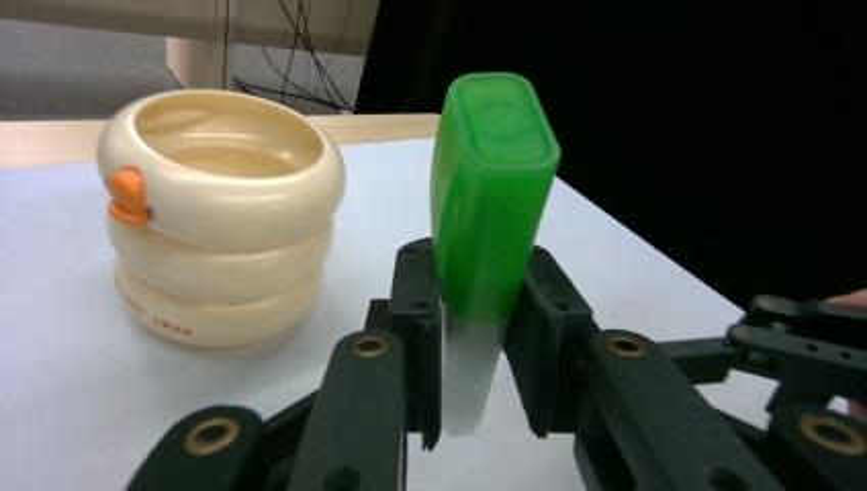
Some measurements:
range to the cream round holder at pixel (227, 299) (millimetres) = 202
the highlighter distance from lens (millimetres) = 71
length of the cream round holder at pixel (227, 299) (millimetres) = 129
